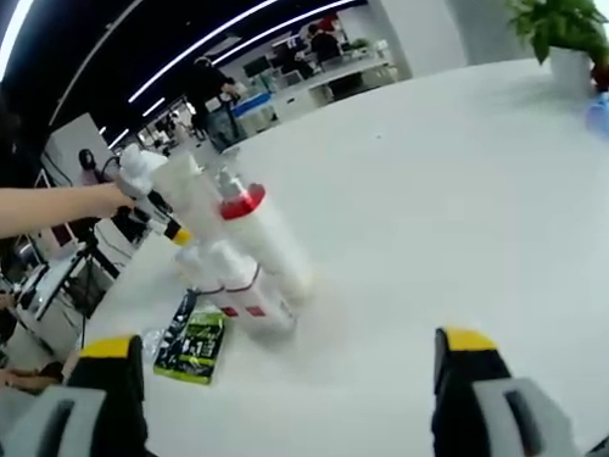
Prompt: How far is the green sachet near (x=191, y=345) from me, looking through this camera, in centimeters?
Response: 27 cm.

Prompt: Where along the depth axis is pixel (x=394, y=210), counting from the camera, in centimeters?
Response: 32 cm.

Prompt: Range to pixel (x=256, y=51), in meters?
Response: 4.38 m.

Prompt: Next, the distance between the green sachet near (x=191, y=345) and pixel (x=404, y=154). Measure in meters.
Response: 0.44 m.

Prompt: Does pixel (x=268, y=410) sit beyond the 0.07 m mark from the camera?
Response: Yes.

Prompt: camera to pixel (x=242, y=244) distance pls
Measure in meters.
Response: 0.21 m.

